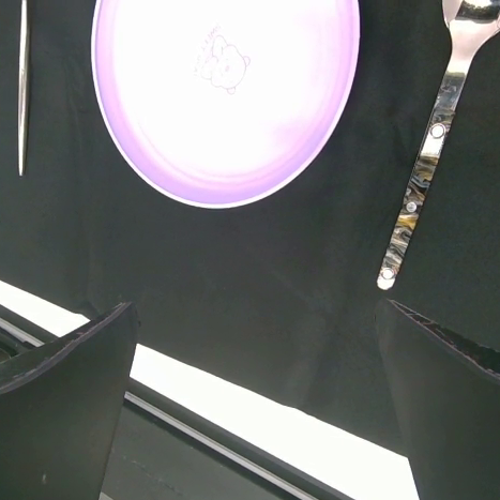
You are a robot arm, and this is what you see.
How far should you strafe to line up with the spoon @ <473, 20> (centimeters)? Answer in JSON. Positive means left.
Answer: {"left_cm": -12.3}
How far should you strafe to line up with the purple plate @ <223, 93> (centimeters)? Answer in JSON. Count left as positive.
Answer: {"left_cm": 2.6}
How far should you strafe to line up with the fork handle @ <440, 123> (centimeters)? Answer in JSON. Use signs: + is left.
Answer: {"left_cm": -11.2}
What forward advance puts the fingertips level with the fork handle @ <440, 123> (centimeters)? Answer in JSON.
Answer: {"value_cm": 14.6}
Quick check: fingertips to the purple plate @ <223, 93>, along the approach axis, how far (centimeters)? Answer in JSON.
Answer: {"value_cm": 21.0}
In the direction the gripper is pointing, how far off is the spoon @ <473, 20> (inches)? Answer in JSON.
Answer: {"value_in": 6.9}
